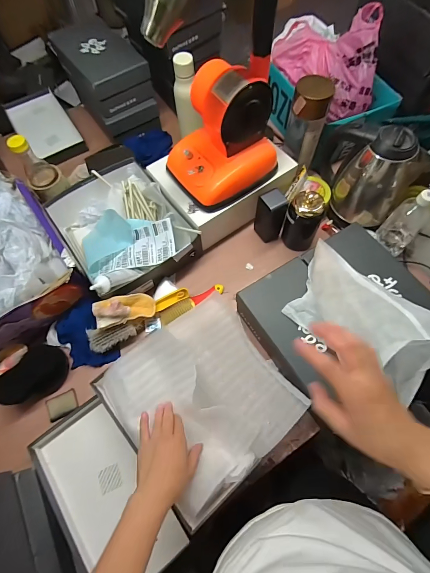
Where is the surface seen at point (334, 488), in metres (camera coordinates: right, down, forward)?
(0.224, 0.378, 0.556)

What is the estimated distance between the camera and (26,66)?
6.700 ft

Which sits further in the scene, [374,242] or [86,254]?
[86,254]

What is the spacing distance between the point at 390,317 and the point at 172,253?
0.444 m

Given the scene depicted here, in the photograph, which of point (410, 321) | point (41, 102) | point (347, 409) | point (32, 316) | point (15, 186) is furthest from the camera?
point (41, 102)

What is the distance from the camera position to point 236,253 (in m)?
0.757

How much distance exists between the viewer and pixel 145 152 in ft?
2.748

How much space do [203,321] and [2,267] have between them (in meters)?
0.403

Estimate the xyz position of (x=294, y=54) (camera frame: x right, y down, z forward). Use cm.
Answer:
(20.5, -60.1, 76.9)

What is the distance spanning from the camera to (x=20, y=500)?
0.469 meters

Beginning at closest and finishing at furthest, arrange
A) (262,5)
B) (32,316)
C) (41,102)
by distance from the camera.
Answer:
(262,5) < (32,316) < (41,102)

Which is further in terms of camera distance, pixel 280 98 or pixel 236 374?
pixel 280 98

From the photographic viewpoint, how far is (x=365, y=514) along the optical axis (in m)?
0.395

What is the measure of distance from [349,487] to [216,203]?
62.3cm

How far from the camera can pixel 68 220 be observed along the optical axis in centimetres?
77.2

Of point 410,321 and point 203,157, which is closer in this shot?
point 410,321

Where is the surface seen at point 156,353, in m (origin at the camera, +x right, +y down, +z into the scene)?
(-0.106, 0.121, 0.538)

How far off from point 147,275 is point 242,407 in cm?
34.4

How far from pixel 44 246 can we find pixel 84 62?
1.793 feet

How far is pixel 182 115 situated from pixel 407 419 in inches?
33.12

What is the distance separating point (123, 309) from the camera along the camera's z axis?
592mm

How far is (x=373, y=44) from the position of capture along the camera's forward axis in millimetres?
669

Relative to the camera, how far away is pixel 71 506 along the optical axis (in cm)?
53.9
